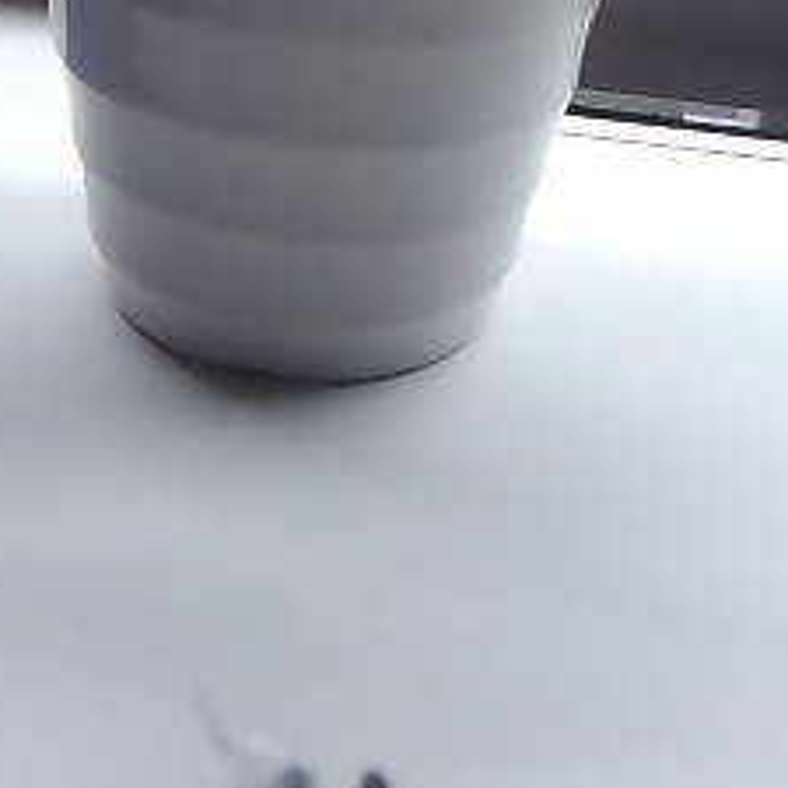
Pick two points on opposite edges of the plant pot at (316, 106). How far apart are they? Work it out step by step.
Actual span ≈ 12.6 cm
Opposite edges: (60, 51), (560, 120)
Apparent span = √((560 − 60)² + (120 − 51)²) = 505 px
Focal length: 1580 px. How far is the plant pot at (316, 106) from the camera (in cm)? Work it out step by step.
Distance from the camera = focal length × actual span ÷ apparent span = 1580 × 12.6 ÷ 505 = 39.4 cm
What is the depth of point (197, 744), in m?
0.30
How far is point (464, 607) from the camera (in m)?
0.34
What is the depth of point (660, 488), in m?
0.39
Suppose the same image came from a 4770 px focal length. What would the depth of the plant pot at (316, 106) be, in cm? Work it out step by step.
Distance from the camera = focal length × actual span ÷ apparent span = 4770 × 12.6 ÷ 505 = 119.0 cm
